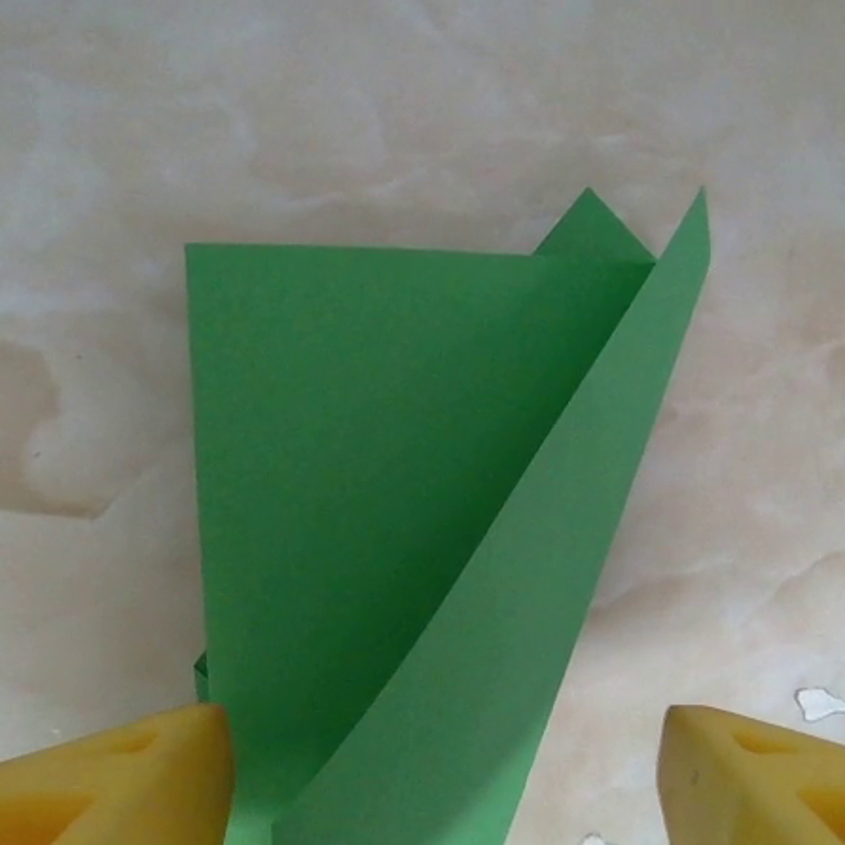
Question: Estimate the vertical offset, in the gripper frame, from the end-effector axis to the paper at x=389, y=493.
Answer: up by 2.1 cm

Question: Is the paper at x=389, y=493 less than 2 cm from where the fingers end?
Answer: no

